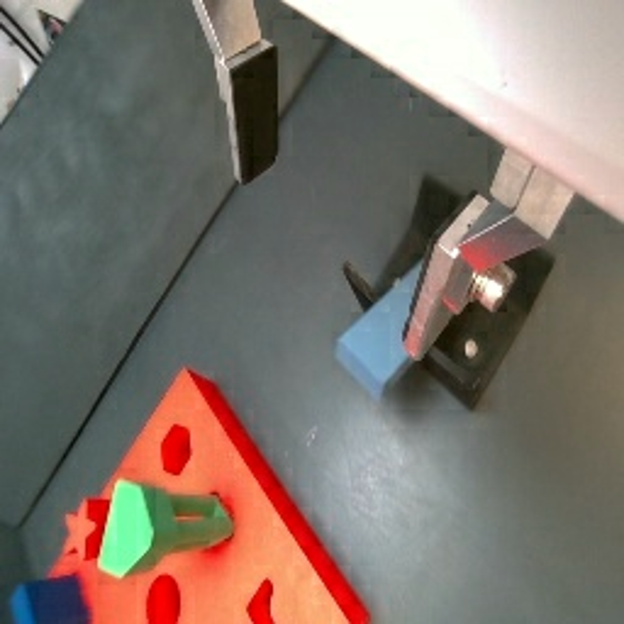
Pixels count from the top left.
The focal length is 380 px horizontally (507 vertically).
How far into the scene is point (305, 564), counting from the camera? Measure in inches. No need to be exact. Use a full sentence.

Point (305, 564) has a depth from the camera of 11 inches.

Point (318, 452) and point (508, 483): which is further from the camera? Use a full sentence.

Checking point (318, 452) against point (508, 483), the farther from the camera turns out to be point (318, 452).

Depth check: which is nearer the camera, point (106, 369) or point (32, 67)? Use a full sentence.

Comparing how far point (106, 369) and point (32, 67) are from the camera, the nearer is point (106, 369).

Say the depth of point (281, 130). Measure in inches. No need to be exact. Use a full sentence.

The depth at point (281, 130) is 19 inches.

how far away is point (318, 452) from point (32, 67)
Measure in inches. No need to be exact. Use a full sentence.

Measured in 3D, the distance from point (32, 67) to point (318, 452) is 23 inches.

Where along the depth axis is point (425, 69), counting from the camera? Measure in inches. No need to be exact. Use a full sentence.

From the viewpoint of this photo, point (425, 69) is 3 inches away.

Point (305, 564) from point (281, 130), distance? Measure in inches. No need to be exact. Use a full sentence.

Between point (305, 564) and point (281, 130), the distance is 14 inches.

